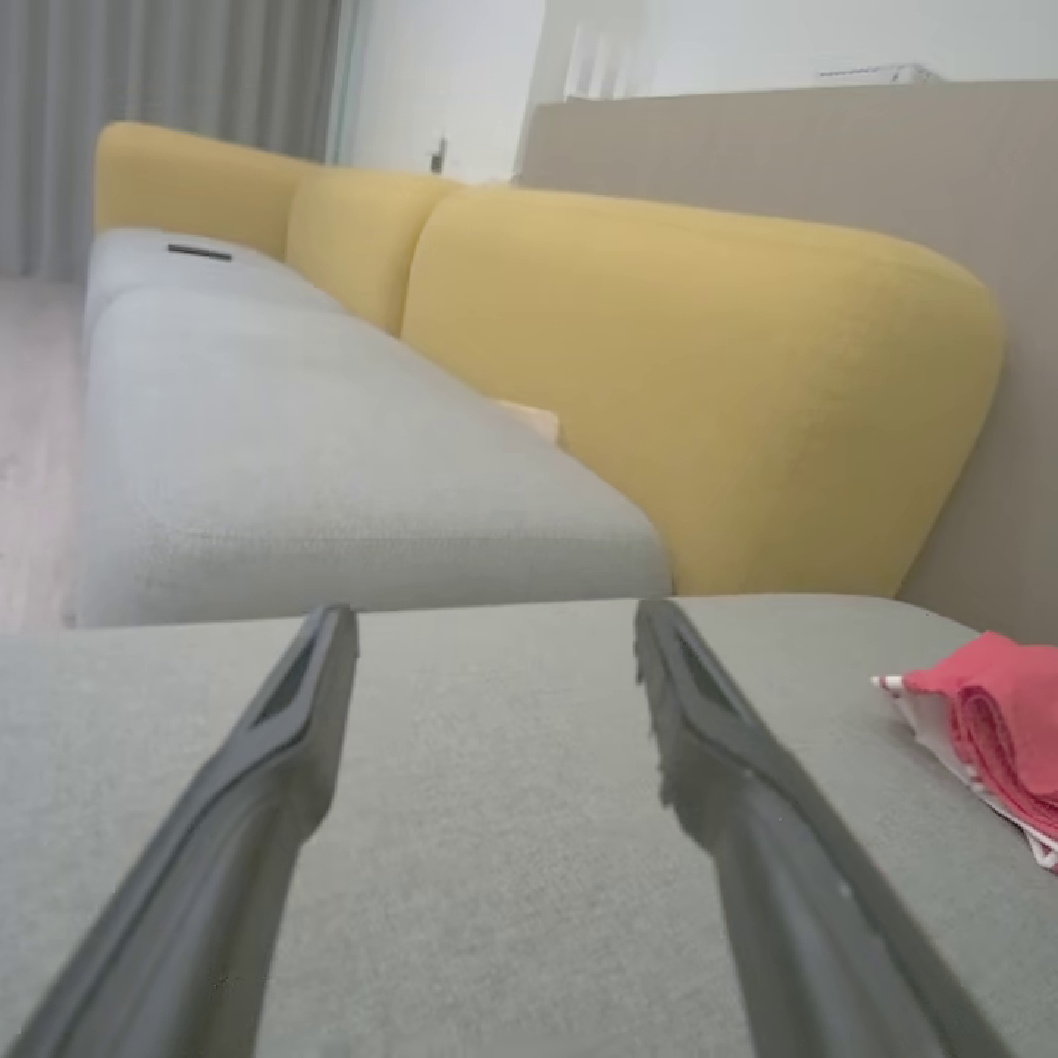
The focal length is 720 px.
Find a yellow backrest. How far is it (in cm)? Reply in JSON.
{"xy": [756, 354], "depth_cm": 74.5}
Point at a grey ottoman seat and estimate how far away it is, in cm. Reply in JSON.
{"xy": [310, 475], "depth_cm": 64.2}
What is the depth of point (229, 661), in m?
0.349
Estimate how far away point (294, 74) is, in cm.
315.1
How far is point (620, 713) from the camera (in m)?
0.361
